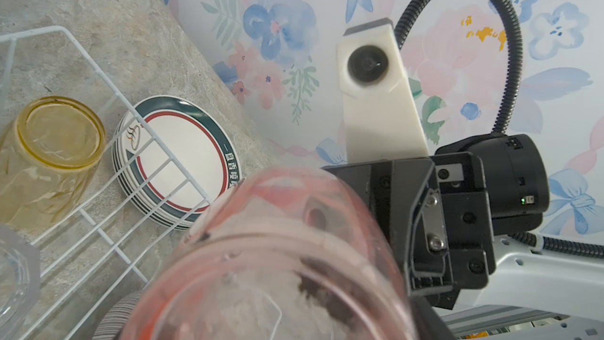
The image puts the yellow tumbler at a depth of 0.232 m.
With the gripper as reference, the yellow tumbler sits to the left.
